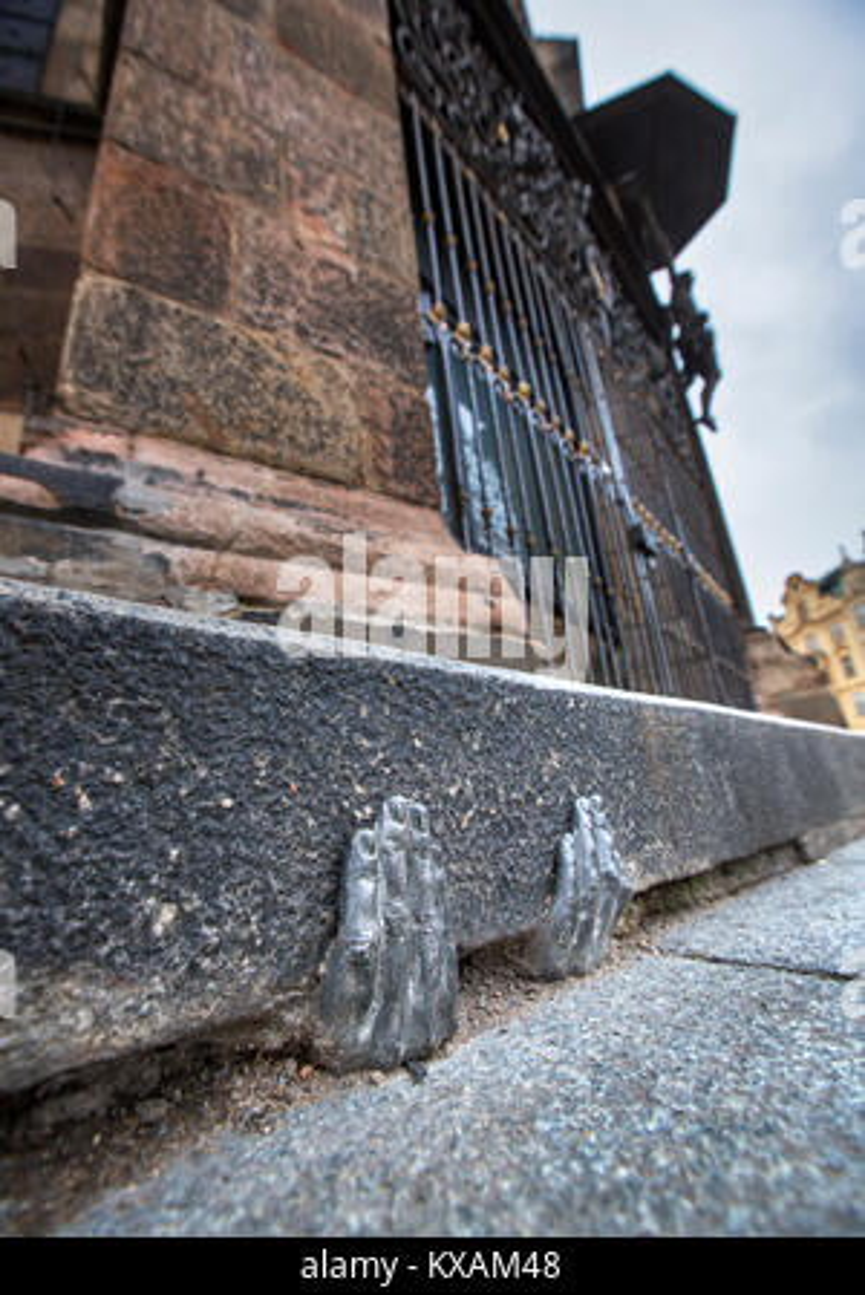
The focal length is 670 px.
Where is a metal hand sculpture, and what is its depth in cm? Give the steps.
Location: (390, 950)
Edge pixels: (379, 1068), (405, 800)
Size in the image = √((405 - 379)² + (1068 - 800)²) = 269 px
Actual size ≈ 13.0 cm
Distance = focal length × actual size / size in the image = 670 × 13.0 / 269 = 32.4 cm
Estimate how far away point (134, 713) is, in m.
0.291
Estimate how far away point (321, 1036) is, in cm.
31.4
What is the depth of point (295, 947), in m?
0.307
